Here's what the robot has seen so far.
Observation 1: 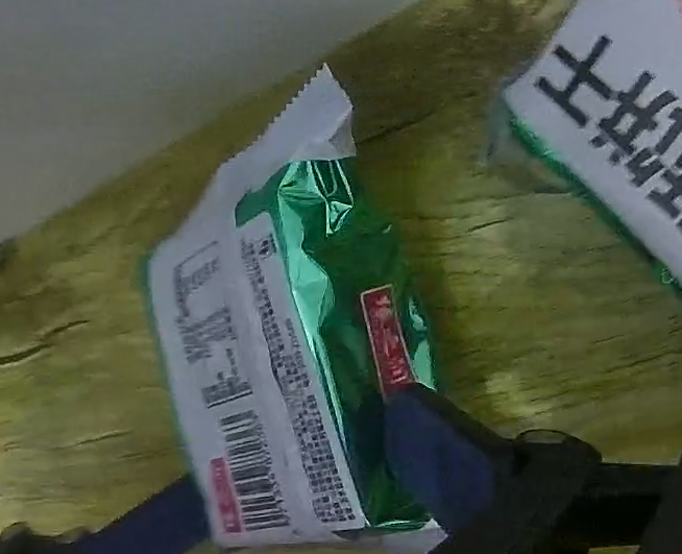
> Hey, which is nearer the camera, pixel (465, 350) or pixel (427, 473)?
pixel (427, 473)
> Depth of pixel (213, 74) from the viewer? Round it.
~7 in
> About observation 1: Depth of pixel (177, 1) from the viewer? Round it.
~6 in
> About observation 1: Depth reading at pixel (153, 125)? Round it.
~8 in
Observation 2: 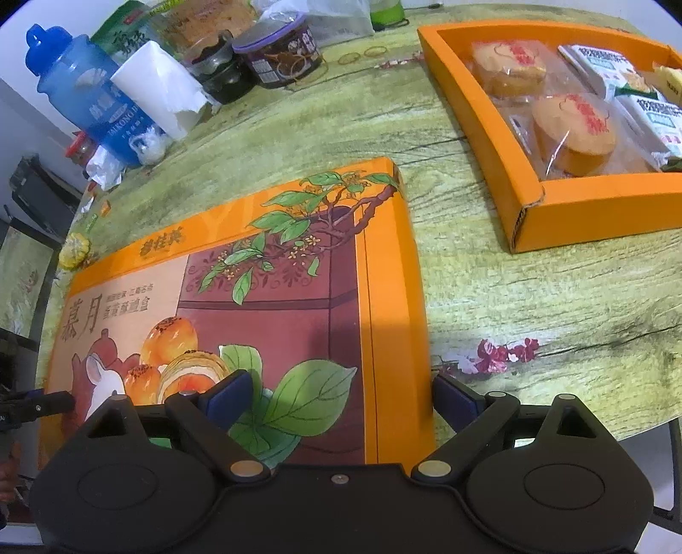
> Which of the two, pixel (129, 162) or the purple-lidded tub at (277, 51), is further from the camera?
pixel (129, 162)
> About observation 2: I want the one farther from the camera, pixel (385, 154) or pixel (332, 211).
pixel (385, 154)
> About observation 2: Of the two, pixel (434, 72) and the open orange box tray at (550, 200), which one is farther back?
pixel (434, 72)
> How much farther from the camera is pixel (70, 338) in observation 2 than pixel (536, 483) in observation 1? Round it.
4 in
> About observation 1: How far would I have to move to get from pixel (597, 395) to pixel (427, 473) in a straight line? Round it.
~2 in
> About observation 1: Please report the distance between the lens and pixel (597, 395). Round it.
~6 in
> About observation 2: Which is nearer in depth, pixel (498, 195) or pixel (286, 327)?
pixel (286, 327)
